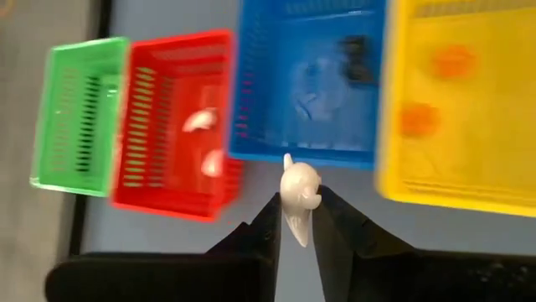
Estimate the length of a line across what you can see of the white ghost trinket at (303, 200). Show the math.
True size: about 1.4 cm
Opposite edges: (281, 200), (321, 200)
Size in the image = 321 - 281 = 40 px
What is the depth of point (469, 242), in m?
0.19
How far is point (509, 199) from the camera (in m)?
0.16
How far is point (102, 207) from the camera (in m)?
0.33
